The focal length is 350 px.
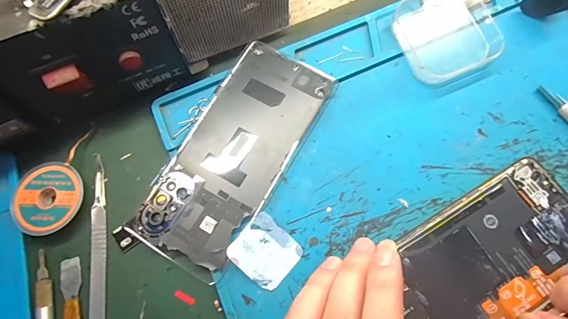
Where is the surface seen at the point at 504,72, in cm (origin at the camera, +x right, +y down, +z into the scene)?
(15.5, -6.1, 24.2)

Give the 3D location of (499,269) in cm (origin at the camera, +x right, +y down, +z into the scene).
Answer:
(12.1, 6.2, 19.4)

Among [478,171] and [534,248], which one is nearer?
[534,248]

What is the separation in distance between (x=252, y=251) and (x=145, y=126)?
0.379 feet

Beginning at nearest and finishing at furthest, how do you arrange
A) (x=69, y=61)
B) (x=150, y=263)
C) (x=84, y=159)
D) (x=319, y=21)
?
(x=69, y=61)
(x=150, y=263)
(x=84, y=159)
(x=319, y=21)

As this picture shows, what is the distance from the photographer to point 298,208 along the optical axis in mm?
216

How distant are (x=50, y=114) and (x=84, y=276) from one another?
0.102 m

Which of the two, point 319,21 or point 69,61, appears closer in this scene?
point 69,61

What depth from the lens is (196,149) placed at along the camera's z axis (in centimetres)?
22.5

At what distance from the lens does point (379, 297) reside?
0.507 ft

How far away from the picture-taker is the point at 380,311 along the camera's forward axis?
151 mm

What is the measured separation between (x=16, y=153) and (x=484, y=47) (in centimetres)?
32.9

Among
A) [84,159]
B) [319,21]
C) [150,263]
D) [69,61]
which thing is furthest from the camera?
[319,21]

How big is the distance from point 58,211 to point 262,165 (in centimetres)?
12.7

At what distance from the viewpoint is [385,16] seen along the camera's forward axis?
25.5cm

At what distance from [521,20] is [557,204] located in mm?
138

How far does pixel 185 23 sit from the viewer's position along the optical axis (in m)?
0.211

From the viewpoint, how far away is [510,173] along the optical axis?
21.2 cm

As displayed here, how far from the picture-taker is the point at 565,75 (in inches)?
9.31

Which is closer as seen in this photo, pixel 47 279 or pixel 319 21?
pixel 47 279

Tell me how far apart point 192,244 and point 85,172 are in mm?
88

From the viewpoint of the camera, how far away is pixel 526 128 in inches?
8.96

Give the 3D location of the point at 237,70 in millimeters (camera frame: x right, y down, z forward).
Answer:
(-33, -63, 244)
